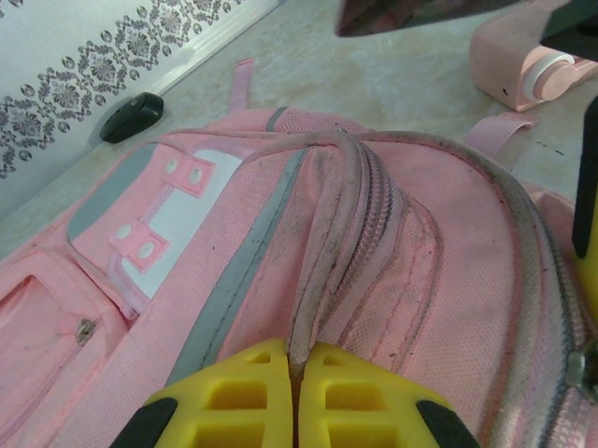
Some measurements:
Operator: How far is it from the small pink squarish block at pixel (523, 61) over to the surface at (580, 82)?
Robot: 2.5 inches.
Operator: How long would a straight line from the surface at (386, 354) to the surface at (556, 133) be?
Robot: 10.3 inches.
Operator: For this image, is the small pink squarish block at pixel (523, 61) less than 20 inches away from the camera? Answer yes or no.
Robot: Yes.
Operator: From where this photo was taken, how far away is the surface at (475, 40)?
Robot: 11.2 inches.
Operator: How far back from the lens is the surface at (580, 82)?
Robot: 10.8 inches.
